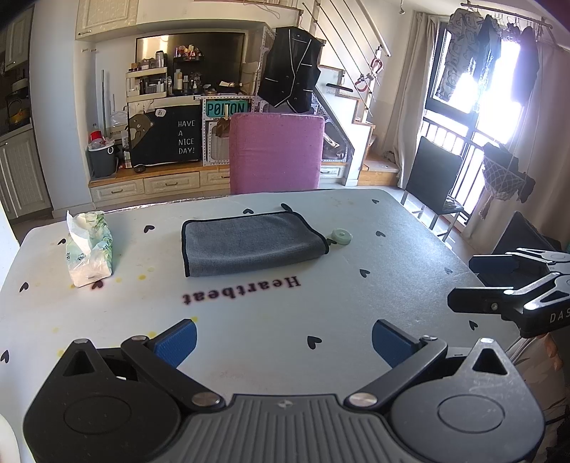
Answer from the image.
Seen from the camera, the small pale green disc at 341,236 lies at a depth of 633 mm.
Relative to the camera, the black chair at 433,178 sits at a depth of 1640 mm.
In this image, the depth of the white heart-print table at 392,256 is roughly 621 mm.
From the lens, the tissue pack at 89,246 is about 414 mm away.
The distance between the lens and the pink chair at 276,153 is 1965 mm.
